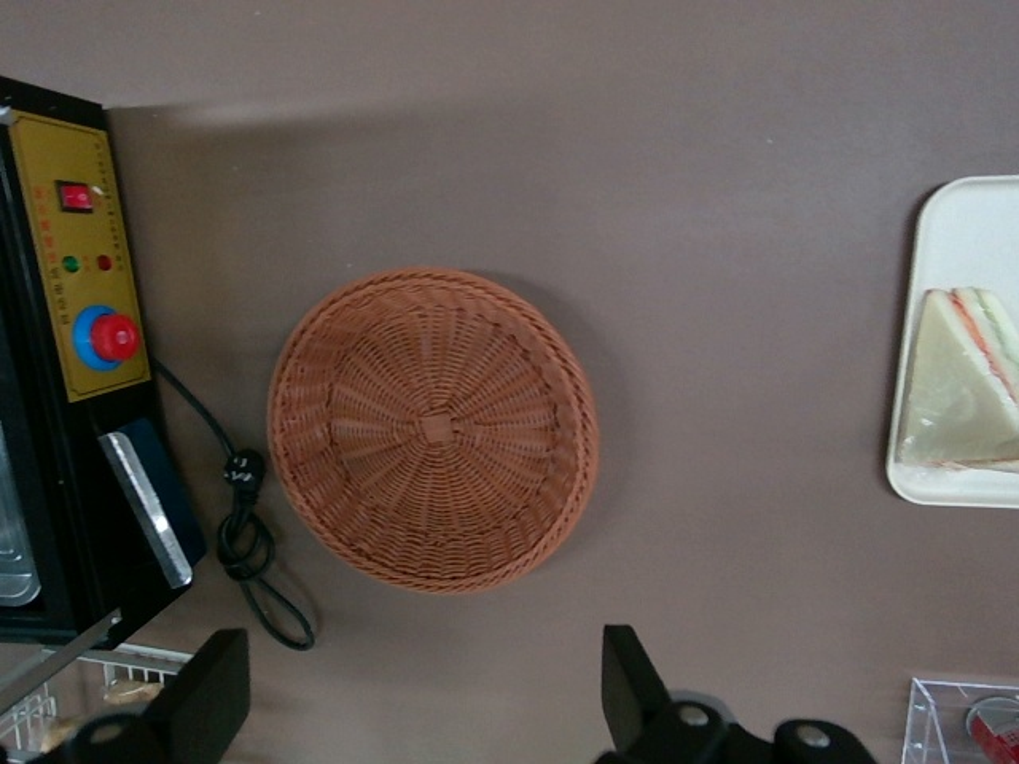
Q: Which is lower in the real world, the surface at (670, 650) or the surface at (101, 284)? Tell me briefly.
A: The one that's lower is the surface at (670, 650).
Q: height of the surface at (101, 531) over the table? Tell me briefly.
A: Measured up from the table, the surface at (101, 531) is at 0.110 meters.
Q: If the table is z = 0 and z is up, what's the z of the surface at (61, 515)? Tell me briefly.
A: Measured up from the table, the surface at (61, 515) is at 0.129 meters.
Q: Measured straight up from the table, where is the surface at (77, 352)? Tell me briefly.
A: The surface at (77, 352) is 0.098 meters above the table.
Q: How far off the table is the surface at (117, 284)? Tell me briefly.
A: Relative to the table, the height of the surface at (117, 284) is 0.039 meters.
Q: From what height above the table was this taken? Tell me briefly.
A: The lens's height over the table is 0.544 meters.
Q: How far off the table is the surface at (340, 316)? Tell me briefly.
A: Measured up from the table, the surface at (340, 316) is at 0.043 meters.
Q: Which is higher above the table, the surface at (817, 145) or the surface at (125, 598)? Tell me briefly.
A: Of the surface at (817, 145) and the surface at (125, 598), the surface at (125, 598) is higher.
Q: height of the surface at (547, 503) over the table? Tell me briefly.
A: Relative to the table, the height of the surface at (547, 503) is 0.036 meters.
